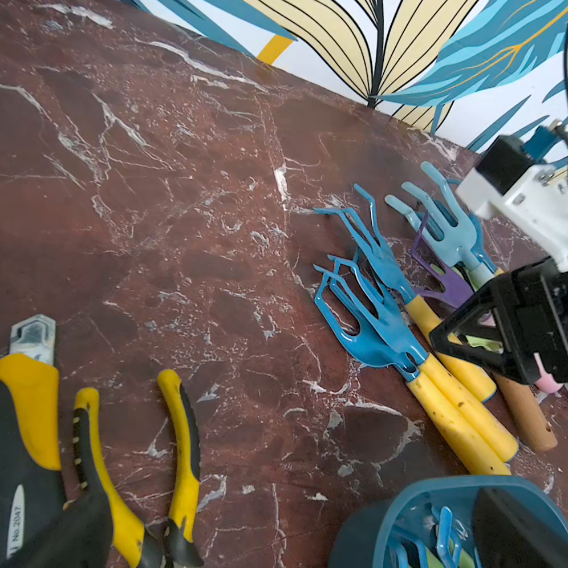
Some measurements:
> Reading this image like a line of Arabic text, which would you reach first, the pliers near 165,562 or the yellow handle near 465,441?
The yellow handle.
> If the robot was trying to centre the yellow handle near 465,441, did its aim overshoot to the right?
No.
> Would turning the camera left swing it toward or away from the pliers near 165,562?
Toward.
